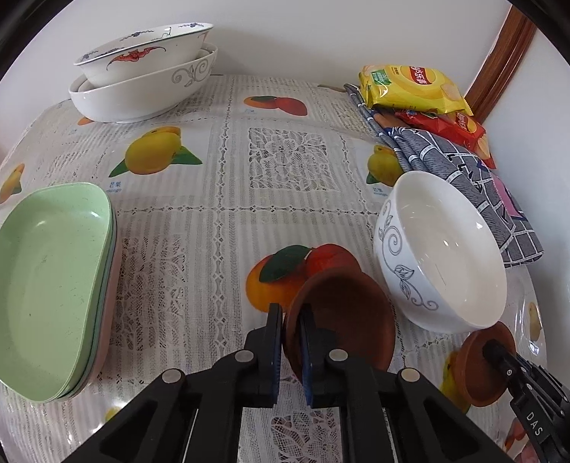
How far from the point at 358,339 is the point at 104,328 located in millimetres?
137

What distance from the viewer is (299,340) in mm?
93

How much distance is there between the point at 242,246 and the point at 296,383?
0.095m

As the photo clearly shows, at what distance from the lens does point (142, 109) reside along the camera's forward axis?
187mm

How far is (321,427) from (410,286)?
0.321 feet

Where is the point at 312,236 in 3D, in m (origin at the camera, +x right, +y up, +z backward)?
(0.020, -0.004, -0.173)

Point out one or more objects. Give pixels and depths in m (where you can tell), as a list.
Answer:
- brown clay saucer [349,317]: 0.122 m
- fruit-print lace cloth [285,165]

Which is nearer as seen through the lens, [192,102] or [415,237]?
[415,237]

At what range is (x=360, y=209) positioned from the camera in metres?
0.199

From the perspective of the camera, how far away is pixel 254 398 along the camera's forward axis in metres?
0.060

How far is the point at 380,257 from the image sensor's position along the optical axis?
0.437 feet

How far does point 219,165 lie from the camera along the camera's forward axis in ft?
0.634

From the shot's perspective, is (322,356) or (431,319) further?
(431,319)

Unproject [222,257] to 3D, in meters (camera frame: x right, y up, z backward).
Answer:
(-0.041, -0.016, -0.149)

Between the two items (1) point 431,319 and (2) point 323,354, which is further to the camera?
(1) point 431,319

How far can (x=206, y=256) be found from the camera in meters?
0.147

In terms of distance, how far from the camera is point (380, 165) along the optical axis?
0.241 meters

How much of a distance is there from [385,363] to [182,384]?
0.098 metres
